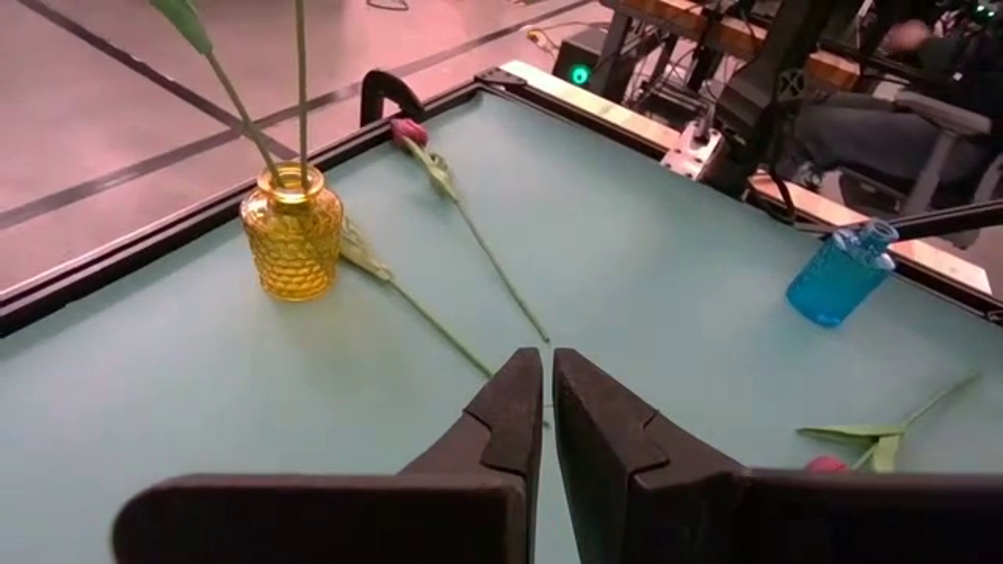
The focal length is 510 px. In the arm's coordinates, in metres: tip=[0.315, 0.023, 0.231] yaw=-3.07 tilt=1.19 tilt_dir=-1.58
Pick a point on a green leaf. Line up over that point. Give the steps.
Green leaf: at (196, 33)
Spot straight below the gripper: below the picture
Error right in the picture: about -0.189 m
Error up in the picture: about 0.249 m
Picture right, in the arm's axes = (cos(yaw), sin(yaw)) = (cos(-3.07), sin(-3.07)) = (-0.997, -0.072)
Picture up, in the arm's axes = (-sin(yaw), cos(yaw)) = (0.072, -0.997)
Move = error right * picture right + error up * picture up = -0.189 * (-0.997, -0.072) + 0.249 * (0.072, -0.997) = (0.206, -0.235) m
Goal = tip + move = (0.315, 0.023) + (0.206, -0.235) = (0.521, -0.212) m
Distance to move = sqrt(0.206^2 + (-0.235)^2) = 0.313 m
Lined up to begin with (within 0.02 m)? 0.313 >= 0.02, so no
